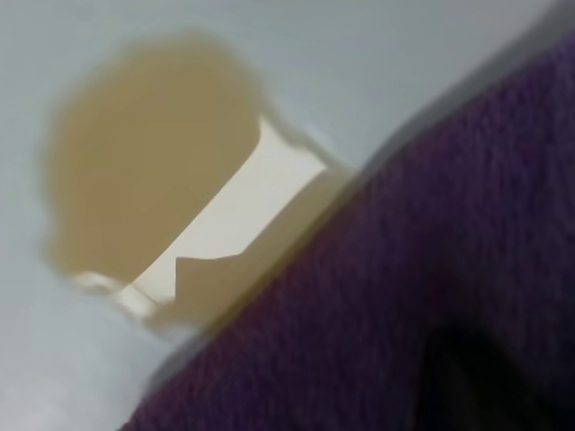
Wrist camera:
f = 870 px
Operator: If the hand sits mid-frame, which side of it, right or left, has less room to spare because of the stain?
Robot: left
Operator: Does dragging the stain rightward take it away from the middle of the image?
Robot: no
